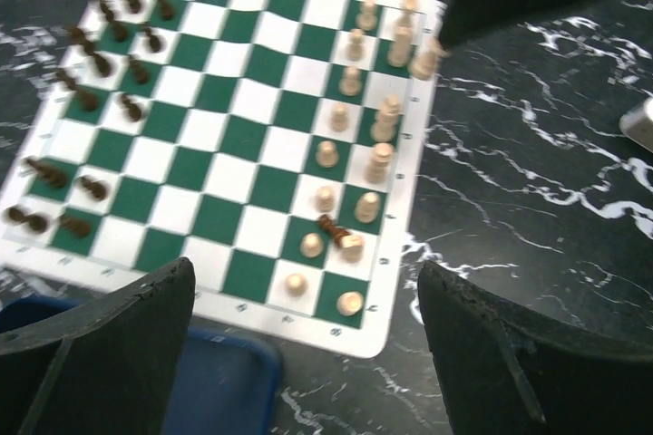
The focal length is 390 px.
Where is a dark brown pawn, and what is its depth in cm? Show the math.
Location: (95, 188)
Endpoints: (82, 176), (105, 196)
Apparent size = √((105 - 82)² + (196 - 176)²) = 30 px
Physical size ≈ 2.5 cm
Depth = focal length · physical size / apparent size = 390 · 2.5 / 30 = 32.5 cm
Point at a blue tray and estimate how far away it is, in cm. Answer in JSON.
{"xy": [229, 364], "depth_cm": 28.8}
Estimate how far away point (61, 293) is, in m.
0.305
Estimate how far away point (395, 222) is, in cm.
31.6
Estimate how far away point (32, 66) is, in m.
0.361
